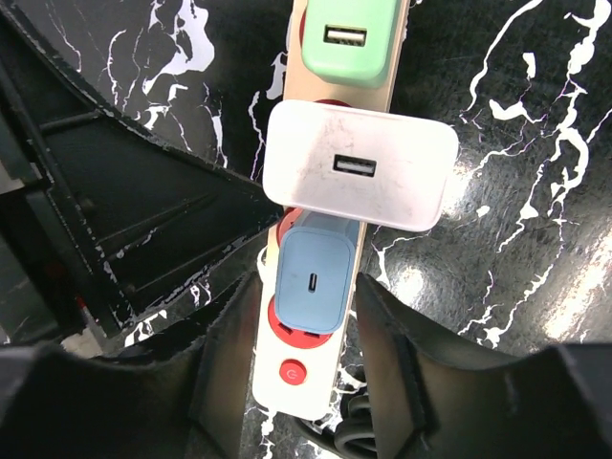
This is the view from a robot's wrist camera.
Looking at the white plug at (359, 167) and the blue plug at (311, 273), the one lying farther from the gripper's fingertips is the white plug.
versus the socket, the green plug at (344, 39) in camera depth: closer
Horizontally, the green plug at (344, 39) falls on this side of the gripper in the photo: right
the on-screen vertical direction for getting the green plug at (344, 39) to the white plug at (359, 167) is down
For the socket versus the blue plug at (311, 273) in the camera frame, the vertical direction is down.
